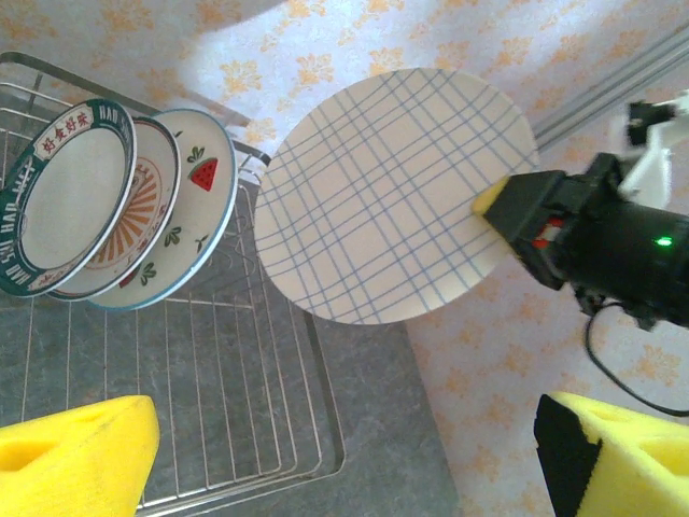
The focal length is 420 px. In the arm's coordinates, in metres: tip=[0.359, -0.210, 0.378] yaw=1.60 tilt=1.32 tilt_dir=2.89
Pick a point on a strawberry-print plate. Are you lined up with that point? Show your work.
Strawberry-print plate: pixel (201, 210)
Going straight down, the gripper lands: below the picture
Error right in the picture ~ 0.021 m
Error up in the picture ~ 0.246 m
Picture right, in the arm's axes = (cos(yaw), sin(yaw)) = (cos(1.60), sin(1.60)) = (-0.029, 1.000)
Picture up, in the arm's axes = (-sin(yaw), cos(yaw)) = (-1.000, -0.029)
Move = error right * picture right + error up * picture up = 0.021 * (-0.029, 1.000) + 0.246 * (-1.000, -0.029) = (-0.247, 0.014) m
New position = tip + move = (0.359, -0.210) + (-0.247, 0.014) = (0.112, -0.196) m
Distance to move = sqrt((-0.247)**2 + 0.014**2) = 0.247 m
Lined up (within 0.02 m)? 0.247 >= 0.02, so no
